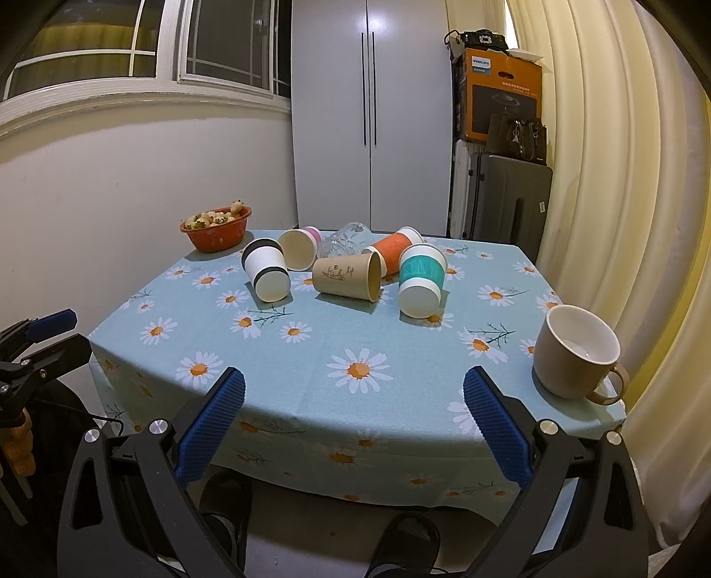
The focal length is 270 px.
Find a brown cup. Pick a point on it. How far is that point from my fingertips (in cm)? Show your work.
Where the fingertips would meet: pixel (354, 370), depth ≈ 12.9 cm
Brown cup: pixel (349, 275), depth ≈ 36.4 cm
Forward = object depth − fingertip depth = 36.4 − 12.9 = 23.5 cm
Right of the fingertips ≈ -0.4 cm
Down from the fingertips ≈ -6.3 cm
Distance = √(forward² + right² + down²) = √(23.5² + (-0.4)² + (-6.3)²) = 24.3 cm
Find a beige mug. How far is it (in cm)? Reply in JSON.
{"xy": [564, 372], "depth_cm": 19.5}
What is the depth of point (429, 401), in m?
0.241
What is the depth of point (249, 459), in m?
0.322
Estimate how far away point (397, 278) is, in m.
0.454
